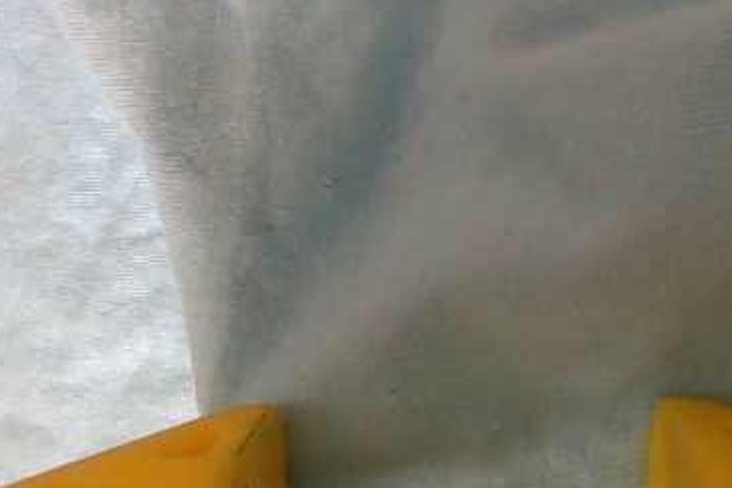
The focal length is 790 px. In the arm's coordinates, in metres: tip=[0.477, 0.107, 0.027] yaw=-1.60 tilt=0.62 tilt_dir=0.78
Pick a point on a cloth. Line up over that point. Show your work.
Cloth: at (583, 39)
Where the gripper would land: (478, 433)
Offset right in the image ≈ 0.012 m
Offset up in the image ≈ 0.047 m
Image right, in the arm's axes = (cos(yaw), sin(yaw)) = (cos(-1.60), sin(-1.60)) = (-0.029, -1.000)
Image up, in the arm's axes = (-sin(yaw), cos(yaw)) = (1.000, -0.029)
Move = offset right * image right + offset up * image up = 0.012 * (-0.029, -1.000) + 0.047 * (1.000, -0.029) = (0.047, -0.013) m
Goal = tip + move = (0.477, 0.107) + (0.047, -0.013) = (0.524, 0.094) m
Distance to move = sqrt(0.047^2 + (-0.013)^2) = 0.049 m
Lined up before moving (within 0.02 m)? 0.049 >= 0.02, so no
